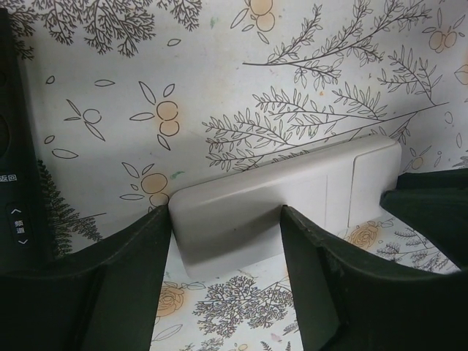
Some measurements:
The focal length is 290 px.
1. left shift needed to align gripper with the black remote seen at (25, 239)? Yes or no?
Yes.
